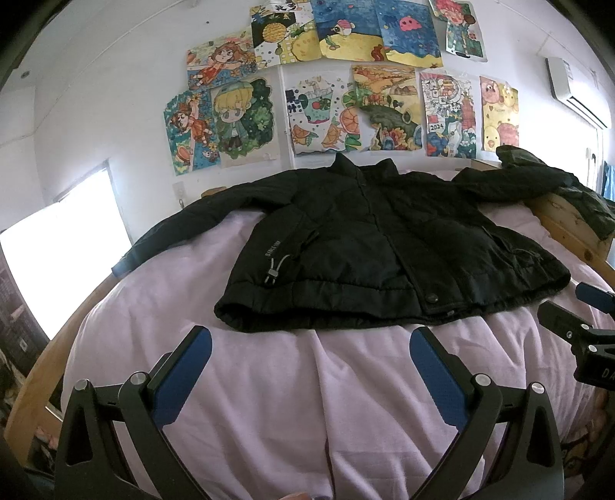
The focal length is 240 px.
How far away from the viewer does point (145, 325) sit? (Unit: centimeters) 22 cm
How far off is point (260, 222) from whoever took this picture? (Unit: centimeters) 44 cm
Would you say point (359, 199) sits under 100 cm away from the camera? Yes
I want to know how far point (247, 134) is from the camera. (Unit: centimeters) 82 cm
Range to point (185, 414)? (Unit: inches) 6 in
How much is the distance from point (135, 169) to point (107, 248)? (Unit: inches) 21 in
